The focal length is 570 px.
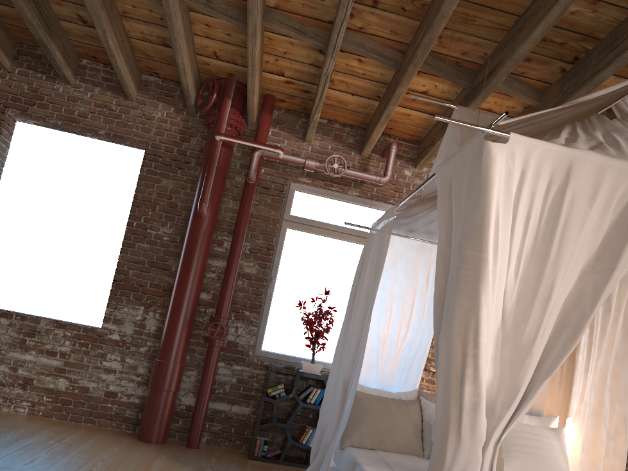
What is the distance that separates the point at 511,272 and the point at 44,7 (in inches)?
173

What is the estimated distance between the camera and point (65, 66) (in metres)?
5.41

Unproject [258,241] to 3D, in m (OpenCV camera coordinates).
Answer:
(-0.54, 0.06, 5.61)

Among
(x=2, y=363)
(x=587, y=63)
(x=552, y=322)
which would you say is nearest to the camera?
(x=552, y=322)

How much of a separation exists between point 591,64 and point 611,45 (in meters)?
0.21

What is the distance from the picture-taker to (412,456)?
3757 mm

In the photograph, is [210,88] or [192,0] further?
[210,88]

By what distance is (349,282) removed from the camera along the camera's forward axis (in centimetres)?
573

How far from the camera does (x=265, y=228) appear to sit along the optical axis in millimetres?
5640

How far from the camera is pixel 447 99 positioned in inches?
197

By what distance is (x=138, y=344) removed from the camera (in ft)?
17.5

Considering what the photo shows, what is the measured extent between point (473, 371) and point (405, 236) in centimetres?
242

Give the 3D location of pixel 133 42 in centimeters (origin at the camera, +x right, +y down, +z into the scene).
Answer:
(-159, -168, 520)

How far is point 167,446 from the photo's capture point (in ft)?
16.1

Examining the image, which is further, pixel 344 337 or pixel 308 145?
pixel 308 145

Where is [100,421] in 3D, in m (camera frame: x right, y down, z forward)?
(-1.96, 1.71, 5.18)

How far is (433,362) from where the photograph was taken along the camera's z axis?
5587 mm

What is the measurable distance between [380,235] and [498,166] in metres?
1.78

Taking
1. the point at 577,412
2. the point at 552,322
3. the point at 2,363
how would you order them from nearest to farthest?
1. the point at 552,322
2. the point at 577,412
3. the point at 2,363

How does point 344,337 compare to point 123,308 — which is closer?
point 344,337

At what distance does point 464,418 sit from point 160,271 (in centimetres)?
399

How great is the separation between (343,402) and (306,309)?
6.13ft

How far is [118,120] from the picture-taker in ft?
18.6
